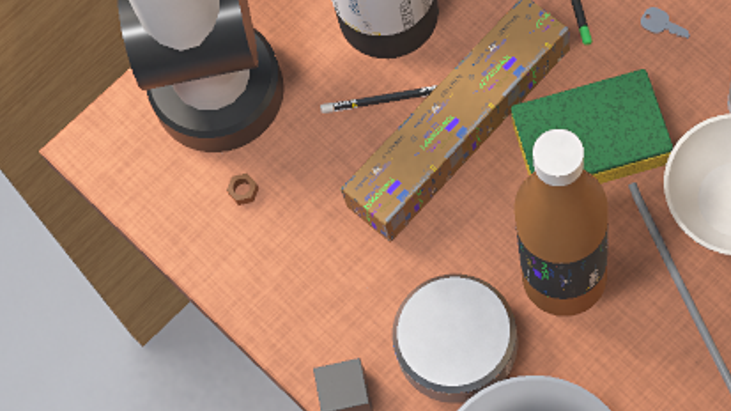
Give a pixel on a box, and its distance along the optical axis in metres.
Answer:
(455, 117), 1.346 metres

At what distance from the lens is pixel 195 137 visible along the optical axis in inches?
54.00

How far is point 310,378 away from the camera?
4.367ft

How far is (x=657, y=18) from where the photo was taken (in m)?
1.39

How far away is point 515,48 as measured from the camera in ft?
4.46

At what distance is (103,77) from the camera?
69.18 inches

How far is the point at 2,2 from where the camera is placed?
5.098ft

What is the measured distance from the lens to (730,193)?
1.34 m
